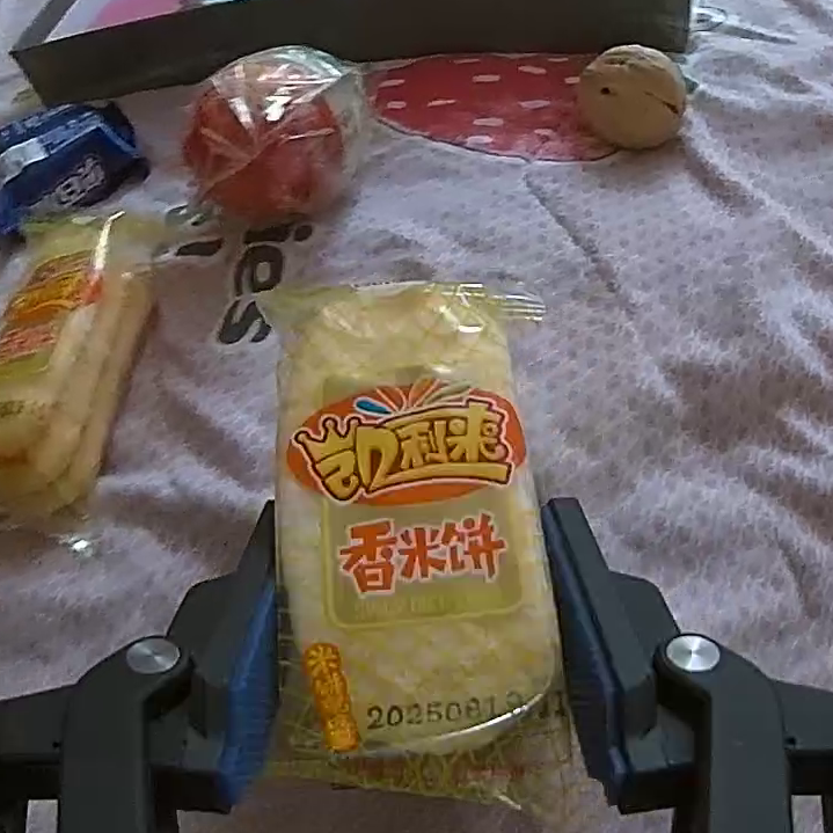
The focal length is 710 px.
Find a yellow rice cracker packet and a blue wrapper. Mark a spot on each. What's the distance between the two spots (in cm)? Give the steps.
Yellow rice cracker packet: at (422, 652), depth ≈ 8.9 cm
Blue wrapper: at (49, 161), depth ≈ 23.6 cm
Gap in the image plane ≈ 17.8 cm
Depth gap = 23.6 - 8.9 = 14.7 cm
Total distance = sqrt(gap in the image plane^2 + depth gap^2) = sqrt(17.8^2 + 14.7^2) = 23.1 cm
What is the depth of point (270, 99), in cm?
17.7
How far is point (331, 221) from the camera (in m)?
0.208
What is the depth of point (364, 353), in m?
0.116
